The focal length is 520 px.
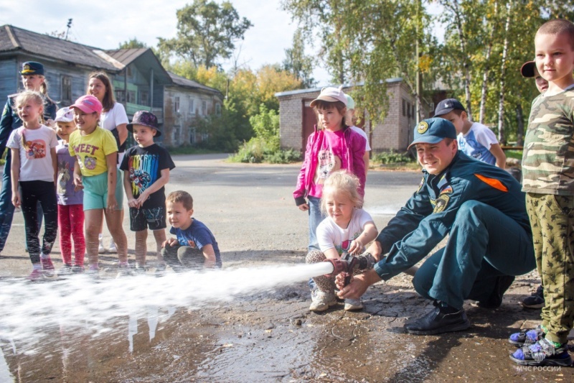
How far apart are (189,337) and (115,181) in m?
2.22

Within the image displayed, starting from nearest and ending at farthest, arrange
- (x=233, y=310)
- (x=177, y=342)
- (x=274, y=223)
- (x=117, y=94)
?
(x=177, y=342) < (x=233, y=310) < (x=274, y=223) < (x=117, y=94)

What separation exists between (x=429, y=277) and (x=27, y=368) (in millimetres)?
2497

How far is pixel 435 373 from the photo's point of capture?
2.79 m

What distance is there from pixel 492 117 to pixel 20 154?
101 ft

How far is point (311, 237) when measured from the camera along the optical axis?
179 inches

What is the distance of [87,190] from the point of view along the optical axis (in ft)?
16.8

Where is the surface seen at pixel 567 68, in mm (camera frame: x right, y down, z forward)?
(1545, -677, 2887)

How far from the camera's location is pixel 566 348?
290 cm

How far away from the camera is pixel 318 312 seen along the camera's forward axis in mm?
3904

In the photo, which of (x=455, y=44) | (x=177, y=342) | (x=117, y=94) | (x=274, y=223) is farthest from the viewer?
(x=117, y=94)

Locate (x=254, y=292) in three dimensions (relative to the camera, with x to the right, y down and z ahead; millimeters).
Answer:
(-284, 879, 4551)

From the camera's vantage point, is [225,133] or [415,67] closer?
[415,67]

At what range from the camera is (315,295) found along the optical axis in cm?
401

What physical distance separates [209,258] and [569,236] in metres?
2.81

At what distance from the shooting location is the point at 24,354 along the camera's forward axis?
124 inches

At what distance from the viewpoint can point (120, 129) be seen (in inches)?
229

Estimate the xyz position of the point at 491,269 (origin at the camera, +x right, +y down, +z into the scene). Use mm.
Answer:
(1397, 535, 3584)

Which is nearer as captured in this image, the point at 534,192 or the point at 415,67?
the point at 534,192

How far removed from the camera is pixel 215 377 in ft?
9.17

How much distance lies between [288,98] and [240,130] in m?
21.4

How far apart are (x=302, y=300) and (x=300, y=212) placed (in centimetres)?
552
